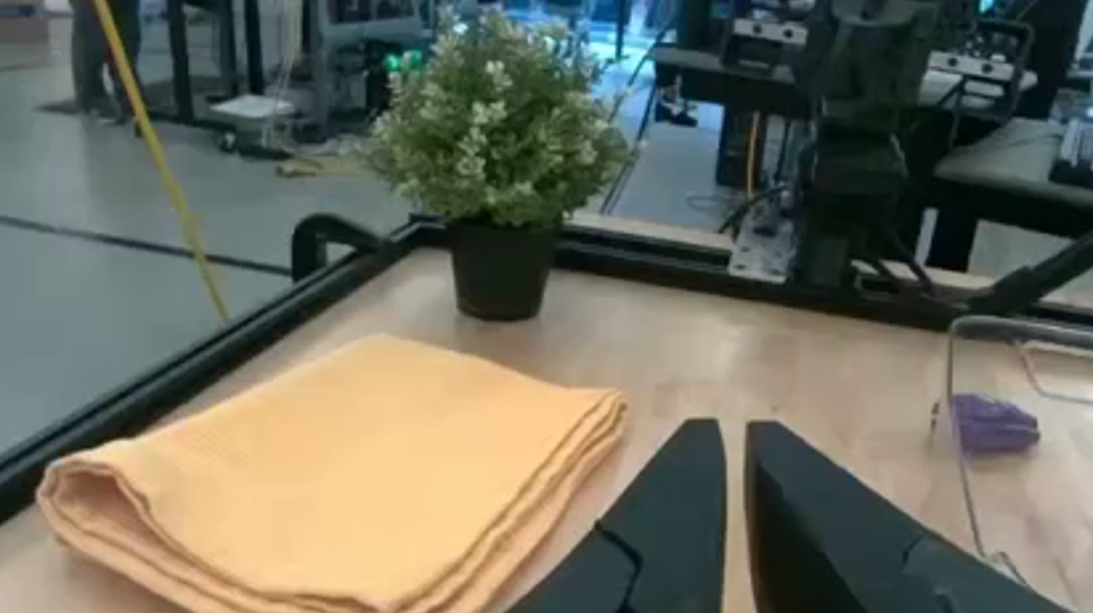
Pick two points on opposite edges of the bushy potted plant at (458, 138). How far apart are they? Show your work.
Actual size ≈ 13.8 cm
Endpoints: (392, 100), (576, 205)
Size in pixels = √((576 − 392)² + (205 − 100)²) = 212 px
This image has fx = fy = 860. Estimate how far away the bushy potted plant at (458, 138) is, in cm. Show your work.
Distance from the camera = focal length × actual size ÷ size in pixels = 860 × 13.8 ÷ 212 = 56.0 cm
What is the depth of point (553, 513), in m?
0.422
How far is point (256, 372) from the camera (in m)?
0.529
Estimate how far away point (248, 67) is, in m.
3.983
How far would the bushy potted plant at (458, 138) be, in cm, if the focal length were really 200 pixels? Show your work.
Distance from the camera = focal length × actual size ÷ size in pixels = 200 × 13.8 ÷ 212 = 13.0 cm
